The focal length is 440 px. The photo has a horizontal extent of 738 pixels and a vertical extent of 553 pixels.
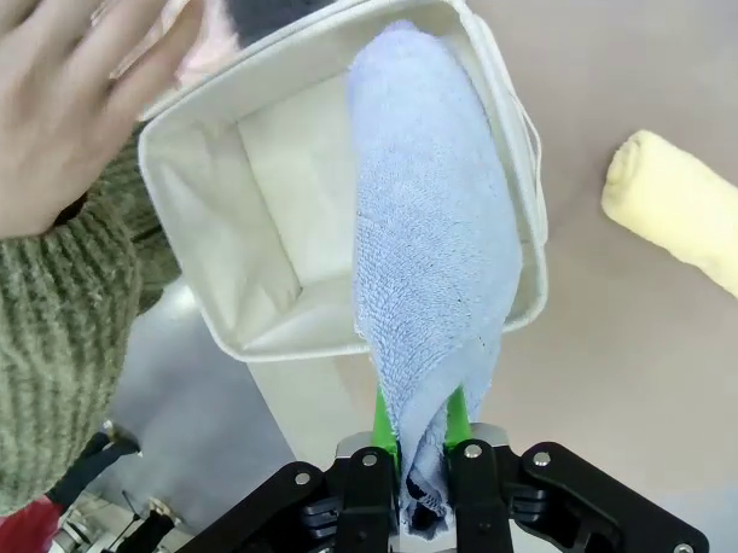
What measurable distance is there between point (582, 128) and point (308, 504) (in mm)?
358

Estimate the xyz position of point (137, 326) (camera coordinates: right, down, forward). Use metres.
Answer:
(-1.260, 0.268, 2.144)

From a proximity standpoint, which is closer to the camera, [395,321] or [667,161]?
[395,321]

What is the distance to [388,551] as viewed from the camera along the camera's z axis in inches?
3.01

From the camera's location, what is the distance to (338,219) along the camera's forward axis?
0.440 m

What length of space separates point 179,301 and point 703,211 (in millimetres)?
2023

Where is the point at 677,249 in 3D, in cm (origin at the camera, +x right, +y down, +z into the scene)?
(23.7, -2.2, 27.9)

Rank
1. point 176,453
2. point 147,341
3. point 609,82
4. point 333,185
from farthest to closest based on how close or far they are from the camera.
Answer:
point 176,453 > point 147,341 > point 333,185 > point 609,82

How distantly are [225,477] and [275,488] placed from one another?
281.3 centimetres

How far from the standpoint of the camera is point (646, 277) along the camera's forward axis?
36.1 cm

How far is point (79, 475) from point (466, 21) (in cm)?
340.7

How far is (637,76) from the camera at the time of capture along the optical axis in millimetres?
295

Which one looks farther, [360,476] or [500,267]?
[500,267]

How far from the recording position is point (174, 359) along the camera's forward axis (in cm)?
212.3

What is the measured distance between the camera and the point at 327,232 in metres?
0.450

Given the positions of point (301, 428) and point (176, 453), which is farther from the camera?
point (176, 453)

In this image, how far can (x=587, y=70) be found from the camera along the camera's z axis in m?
0.310

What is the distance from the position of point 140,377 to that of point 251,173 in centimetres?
238.6

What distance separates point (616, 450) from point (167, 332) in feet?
6.823

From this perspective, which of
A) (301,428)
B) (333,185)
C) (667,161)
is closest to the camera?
(667,161)

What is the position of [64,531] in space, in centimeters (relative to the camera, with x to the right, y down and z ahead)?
(-455.8, 378.0, 455.6)

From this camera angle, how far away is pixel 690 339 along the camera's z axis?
365mm

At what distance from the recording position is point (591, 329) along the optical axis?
40.1cm
